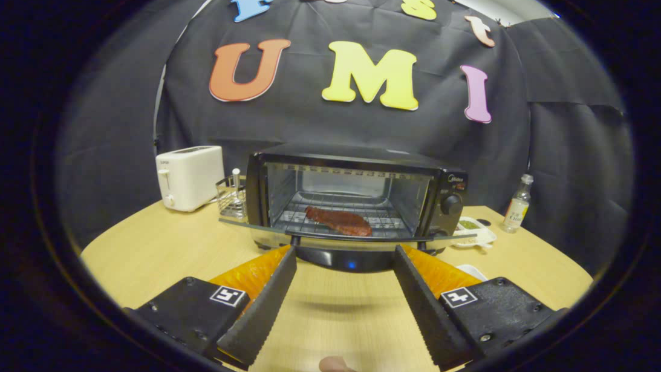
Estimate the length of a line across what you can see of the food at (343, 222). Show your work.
Actual span ≈ 12.2 cm
Endpoints: (306, 216), (371, 227)
Span in the image = √((371 - 306)² + (227 - 216)²) = 66 px
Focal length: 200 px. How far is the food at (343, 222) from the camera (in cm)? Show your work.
Depth = focal length × actual span / span in the image = 200 × 12.2 / 66 = 37.0 cm
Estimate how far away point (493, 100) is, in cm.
65.8
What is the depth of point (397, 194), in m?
0.434
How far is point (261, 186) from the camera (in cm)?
26.9
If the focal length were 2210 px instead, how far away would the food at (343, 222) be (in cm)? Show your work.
Depth = focal length × actual span / span in the image = 2210 × 12.2 / 66 = 408.5 cm
